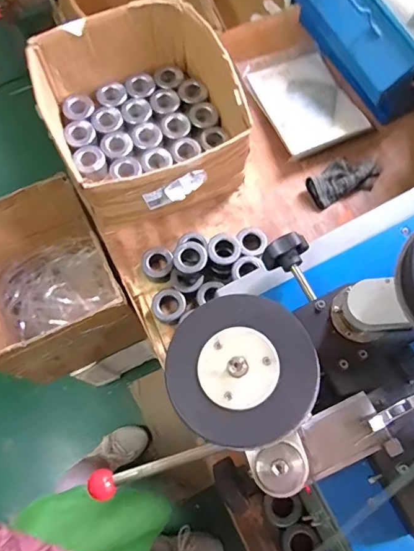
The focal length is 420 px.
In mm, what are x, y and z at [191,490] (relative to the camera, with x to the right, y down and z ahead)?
(-47, 643, 1215)

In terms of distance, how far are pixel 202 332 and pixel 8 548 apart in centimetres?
25.2

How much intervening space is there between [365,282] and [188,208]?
47.9cm

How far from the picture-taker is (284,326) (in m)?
0.36

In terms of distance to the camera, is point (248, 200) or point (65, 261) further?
point (65, 261)

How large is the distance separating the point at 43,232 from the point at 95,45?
1.367 feet

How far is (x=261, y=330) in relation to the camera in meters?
0.37

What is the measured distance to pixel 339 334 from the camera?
0.51 m

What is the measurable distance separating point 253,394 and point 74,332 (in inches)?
21.91

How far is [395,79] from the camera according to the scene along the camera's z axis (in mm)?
777

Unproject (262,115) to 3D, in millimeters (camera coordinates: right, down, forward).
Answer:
(120, -342, 927)

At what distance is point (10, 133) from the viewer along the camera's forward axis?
1680 millimetres

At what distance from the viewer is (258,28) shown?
103.0 cm

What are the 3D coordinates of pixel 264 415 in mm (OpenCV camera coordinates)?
(50, 120, 352)

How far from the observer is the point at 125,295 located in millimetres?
806

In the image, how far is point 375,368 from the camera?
19.57 inches

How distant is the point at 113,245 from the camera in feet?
2.75

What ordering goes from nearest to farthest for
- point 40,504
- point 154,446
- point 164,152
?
1. point 40,504
2. point 164,152
3. point 154,446

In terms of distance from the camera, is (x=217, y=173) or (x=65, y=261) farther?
(x=65, y=261)

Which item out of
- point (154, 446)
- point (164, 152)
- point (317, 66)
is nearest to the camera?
point (164, 152)

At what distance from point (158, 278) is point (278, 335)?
0.48 metres

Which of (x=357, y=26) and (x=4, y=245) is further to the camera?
(x=4, y=245)

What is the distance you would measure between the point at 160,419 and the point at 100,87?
0.92m
